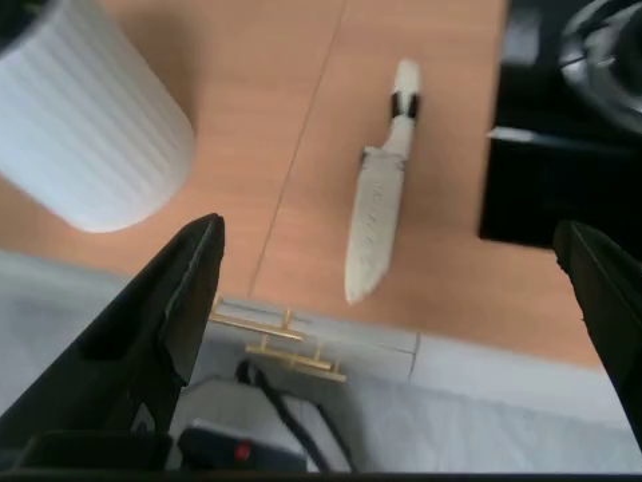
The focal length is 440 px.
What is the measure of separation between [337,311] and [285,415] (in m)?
0.480

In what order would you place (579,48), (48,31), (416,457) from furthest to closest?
(416,457) > (579,48) > (48,31)

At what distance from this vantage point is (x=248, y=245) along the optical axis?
1.398 ft

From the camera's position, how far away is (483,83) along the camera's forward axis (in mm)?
458

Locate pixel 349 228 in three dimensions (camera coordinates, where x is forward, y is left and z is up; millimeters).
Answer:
(416, -28, 12)

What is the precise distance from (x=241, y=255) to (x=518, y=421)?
88.4cm

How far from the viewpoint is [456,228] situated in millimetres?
399

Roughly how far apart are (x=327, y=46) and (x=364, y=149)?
158 millimetres

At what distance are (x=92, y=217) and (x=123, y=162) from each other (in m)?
0.070

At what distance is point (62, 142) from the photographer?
342 millimetres

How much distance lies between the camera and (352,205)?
1.393ft

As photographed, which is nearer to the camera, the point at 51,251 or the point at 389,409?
the point at 51,251

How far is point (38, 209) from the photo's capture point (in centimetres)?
48.4

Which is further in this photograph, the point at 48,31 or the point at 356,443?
the point at 356,443

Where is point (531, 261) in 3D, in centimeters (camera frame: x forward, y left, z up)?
(37.4, -18.8, -1.9)

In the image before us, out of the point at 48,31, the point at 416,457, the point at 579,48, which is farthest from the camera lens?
the point at 416,457

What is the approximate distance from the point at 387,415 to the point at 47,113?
0.963m

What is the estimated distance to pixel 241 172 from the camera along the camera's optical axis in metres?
0.462

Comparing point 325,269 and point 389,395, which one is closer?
point 325,269

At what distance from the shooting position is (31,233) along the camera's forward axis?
1.550 ft

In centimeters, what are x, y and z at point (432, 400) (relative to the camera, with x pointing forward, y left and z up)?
(104.3, -27.3, -39.0)

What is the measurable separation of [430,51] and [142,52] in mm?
349

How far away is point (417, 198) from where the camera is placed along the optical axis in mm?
417
